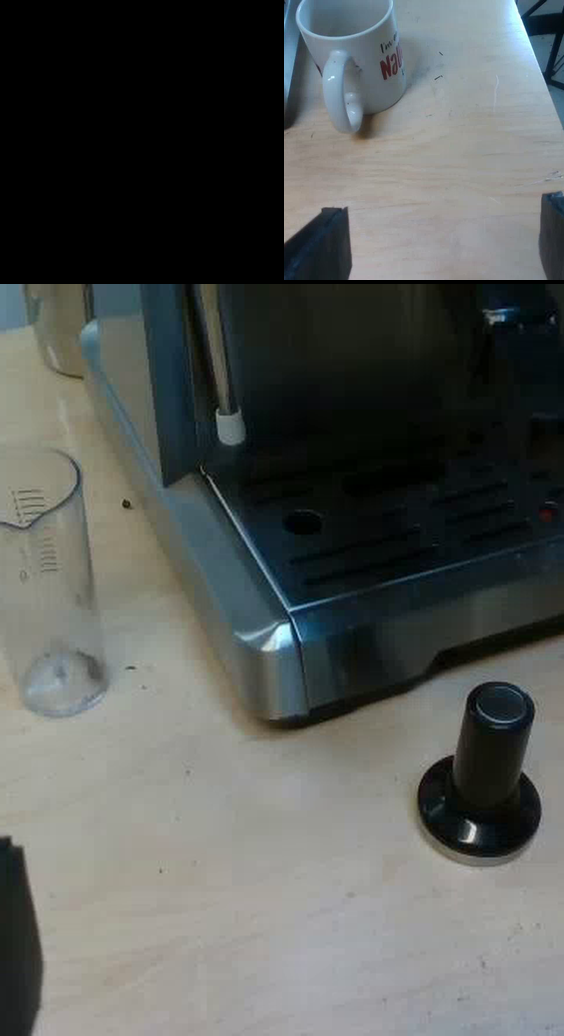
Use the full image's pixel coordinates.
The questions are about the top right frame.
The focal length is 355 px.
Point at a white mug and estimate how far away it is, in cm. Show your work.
Location: (355, 55)
Edges: (317, 68), (401, 53)
Size in pixels = √((401 − 317)² + (68 − 53)²) = 85 px
Actual size ≈ 7.7 cm
Depth = focal length × actual size ÷ size in pixels = 355 × 7.7 ÷ 85 = 32.2 cm
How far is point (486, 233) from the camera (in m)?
0.28
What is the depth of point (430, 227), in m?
0.29
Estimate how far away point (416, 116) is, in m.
0.36
